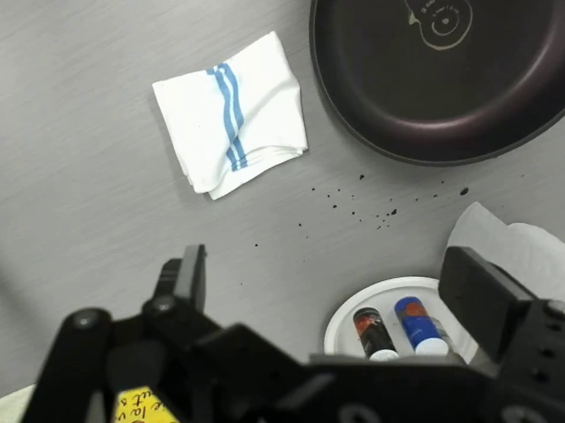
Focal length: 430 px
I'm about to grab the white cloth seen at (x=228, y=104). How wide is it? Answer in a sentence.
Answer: I'd estimate 168 millimeters.
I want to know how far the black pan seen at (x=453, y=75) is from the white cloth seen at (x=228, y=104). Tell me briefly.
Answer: Close to 261 millimeters.
